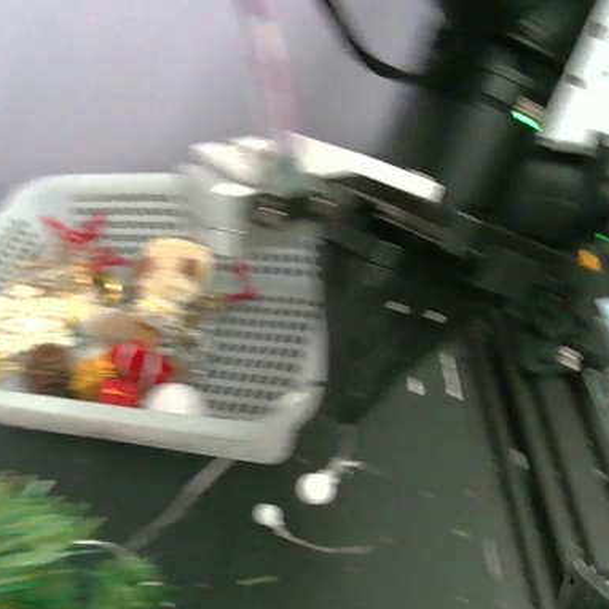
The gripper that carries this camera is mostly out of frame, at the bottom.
(1) Does the end effector need a leftward or rightward shift to align with the white bulb at pixel 316,487? Tell me briefly.
Solution: Right for the white bulb at pixel 316,487.
(2) Find the depth of the white bulb at pixel 316,487. Tell me briefly.
Solution: 47.2 cm or so.
